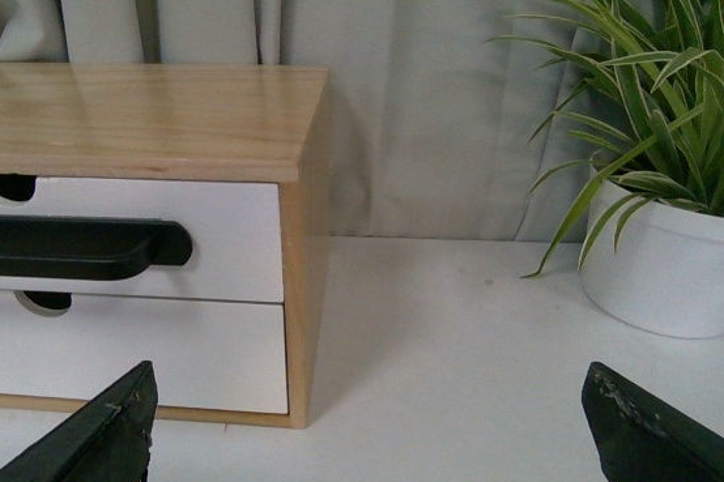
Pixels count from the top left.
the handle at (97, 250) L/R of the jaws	left
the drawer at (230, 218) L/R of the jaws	left
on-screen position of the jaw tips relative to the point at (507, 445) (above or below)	above
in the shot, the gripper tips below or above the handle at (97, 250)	below
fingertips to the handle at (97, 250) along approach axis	173 mm
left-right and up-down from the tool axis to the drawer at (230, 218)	57 mm left, 58 mm down
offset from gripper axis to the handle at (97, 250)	130 mm left, 70 mm down
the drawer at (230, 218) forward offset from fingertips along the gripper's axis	188 mm
